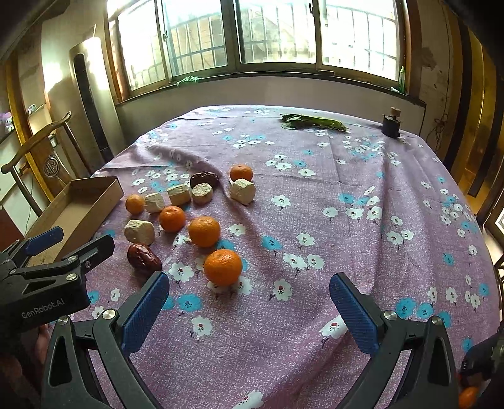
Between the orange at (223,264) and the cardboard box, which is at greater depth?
The cardboard box
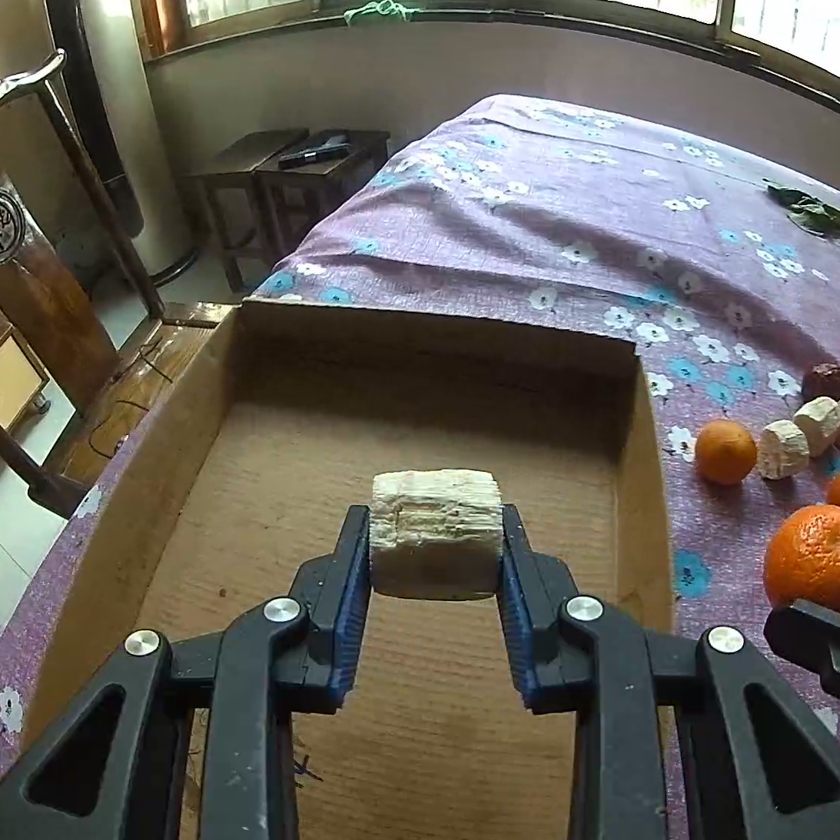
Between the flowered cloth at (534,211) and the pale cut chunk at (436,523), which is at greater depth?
The flowered cloth
